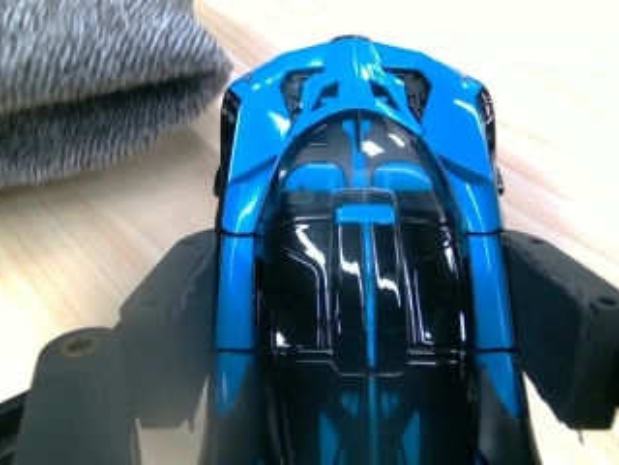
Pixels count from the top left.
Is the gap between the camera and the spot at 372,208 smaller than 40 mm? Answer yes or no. No
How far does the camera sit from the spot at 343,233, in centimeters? It's 7.8 cm away.
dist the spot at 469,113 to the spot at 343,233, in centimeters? It comes to 3.9 cm.
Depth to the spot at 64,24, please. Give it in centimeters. The camera is 11.7 cm from the spot at 64,24.
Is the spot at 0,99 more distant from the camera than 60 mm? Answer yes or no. Yes
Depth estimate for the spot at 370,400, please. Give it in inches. I'd say 2.9 in.
